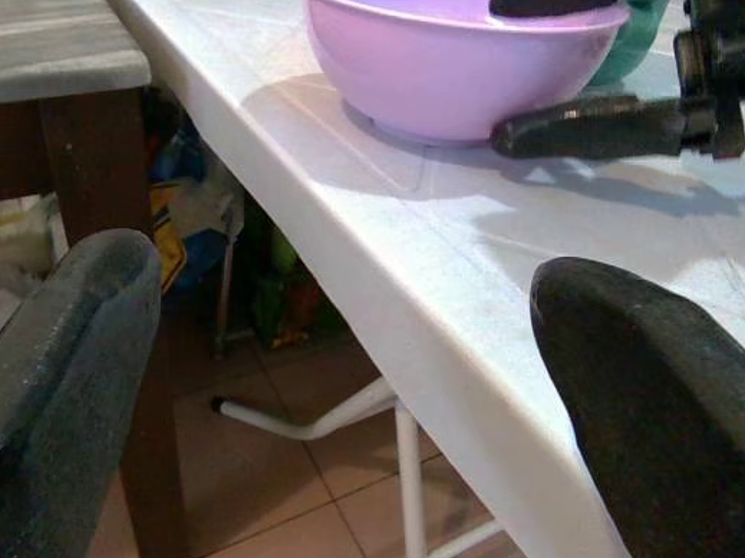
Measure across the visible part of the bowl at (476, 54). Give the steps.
Actual size ~ 12.1 cm
Edge pixels: (310, 42), (600, 63)
Size in the image = sqrt((600 - 310)**2 + (63 - 42)**2) = 291 px
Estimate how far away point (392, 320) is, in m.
0.196
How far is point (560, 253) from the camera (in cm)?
20.0
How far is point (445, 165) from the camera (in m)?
0.254
